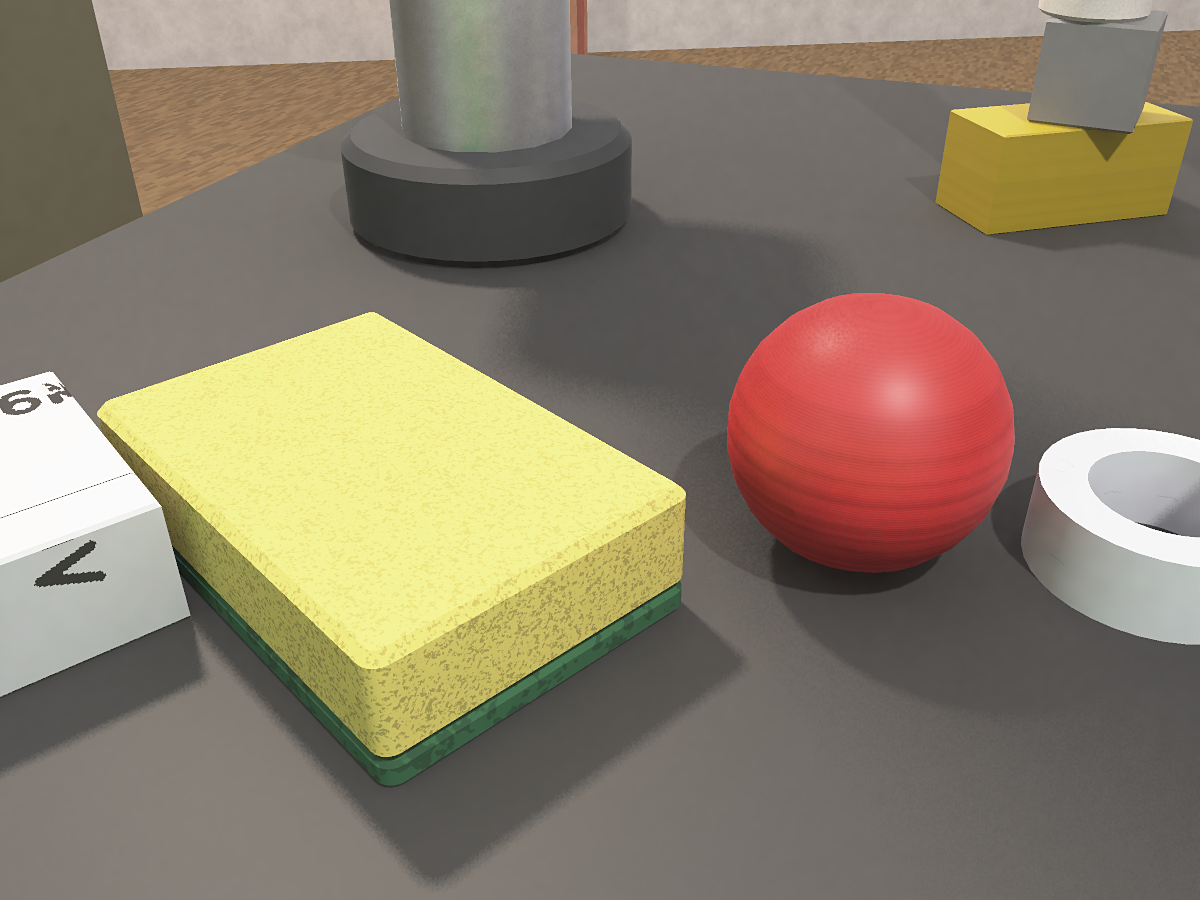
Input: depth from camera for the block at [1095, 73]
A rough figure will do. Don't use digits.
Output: Thirty-eight centimetres.
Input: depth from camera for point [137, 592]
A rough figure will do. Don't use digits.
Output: Twenty-one centimetres.
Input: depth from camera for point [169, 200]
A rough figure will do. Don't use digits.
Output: Two hundred thirty centimetres.
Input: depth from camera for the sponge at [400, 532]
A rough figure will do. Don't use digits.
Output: Twenty centimetres.
